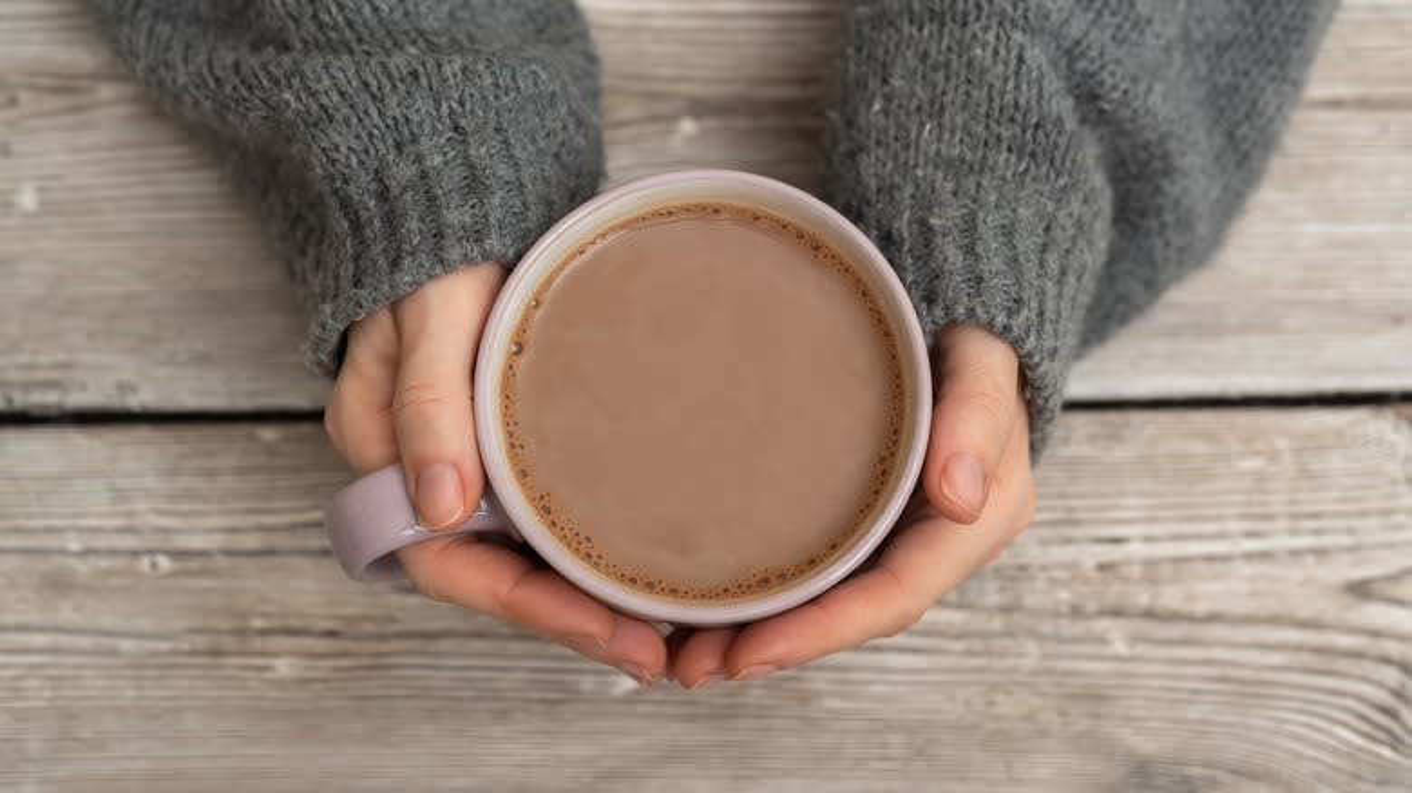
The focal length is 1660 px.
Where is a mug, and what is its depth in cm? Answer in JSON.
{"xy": [504, 502], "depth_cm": 32.5}
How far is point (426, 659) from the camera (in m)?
0.409
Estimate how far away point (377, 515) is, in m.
0.324
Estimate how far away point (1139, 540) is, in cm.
41.3
